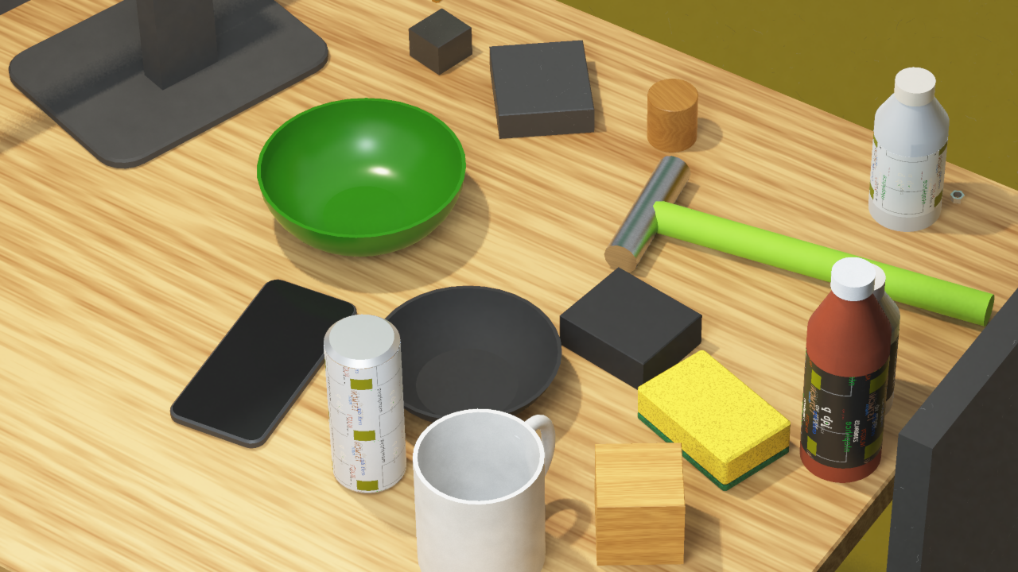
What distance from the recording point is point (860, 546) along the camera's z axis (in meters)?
3.730

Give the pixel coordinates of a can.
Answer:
(365,403)

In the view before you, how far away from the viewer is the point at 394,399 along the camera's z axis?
2.491 metres

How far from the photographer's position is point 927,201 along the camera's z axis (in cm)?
272.0

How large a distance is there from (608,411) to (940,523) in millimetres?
719

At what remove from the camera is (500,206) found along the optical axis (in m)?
2.764

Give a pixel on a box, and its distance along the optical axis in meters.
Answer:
(630, 329), 2.620 meters

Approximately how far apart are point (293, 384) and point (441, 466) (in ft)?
0.580

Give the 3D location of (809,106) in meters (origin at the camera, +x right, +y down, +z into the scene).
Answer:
(0.239, -0.143, 2.844)

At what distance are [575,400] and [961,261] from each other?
0.328m

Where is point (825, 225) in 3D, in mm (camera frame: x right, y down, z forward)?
(243, -47, 2744)

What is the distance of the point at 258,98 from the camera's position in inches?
112.23

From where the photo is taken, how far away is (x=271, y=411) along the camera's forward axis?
8.518 feet

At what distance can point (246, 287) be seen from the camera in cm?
270.3

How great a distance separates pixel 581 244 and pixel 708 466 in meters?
0.262

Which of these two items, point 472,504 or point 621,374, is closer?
point 472,504

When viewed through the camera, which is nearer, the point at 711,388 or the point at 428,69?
the point at 711,388

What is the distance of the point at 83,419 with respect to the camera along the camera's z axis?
8.546 ft

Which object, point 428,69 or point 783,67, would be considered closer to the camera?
point 428,69
